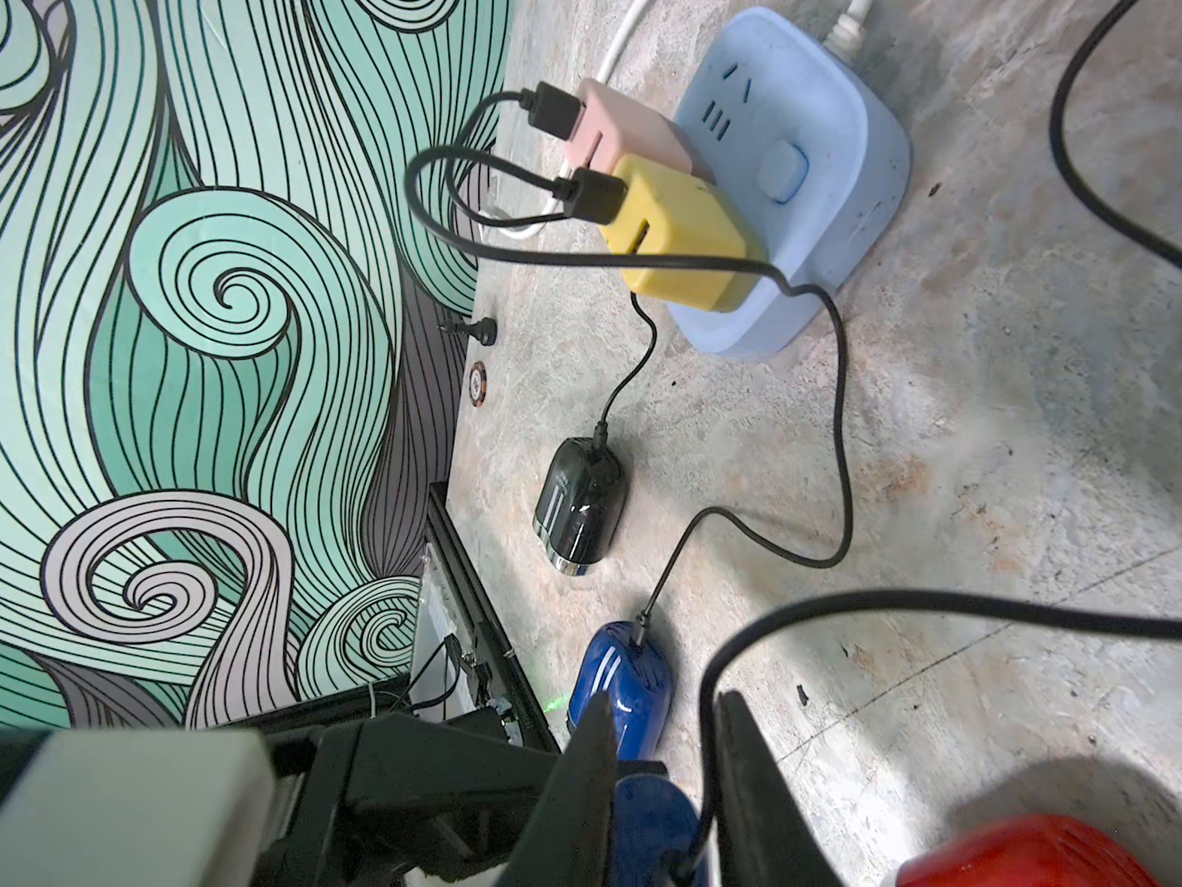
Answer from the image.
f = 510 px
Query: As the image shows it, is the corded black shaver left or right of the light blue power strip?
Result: Left.
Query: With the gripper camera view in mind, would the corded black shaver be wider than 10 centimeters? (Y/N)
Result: N.
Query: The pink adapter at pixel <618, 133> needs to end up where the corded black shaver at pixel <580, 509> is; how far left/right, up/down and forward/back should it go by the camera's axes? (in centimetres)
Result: Left: 2.8 centimeters; down: 12.9 centimeters; forward: 11.3 centimeters.
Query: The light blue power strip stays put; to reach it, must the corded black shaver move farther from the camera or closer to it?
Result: Closer.
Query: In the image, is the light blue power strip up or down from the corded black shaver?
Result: Up.
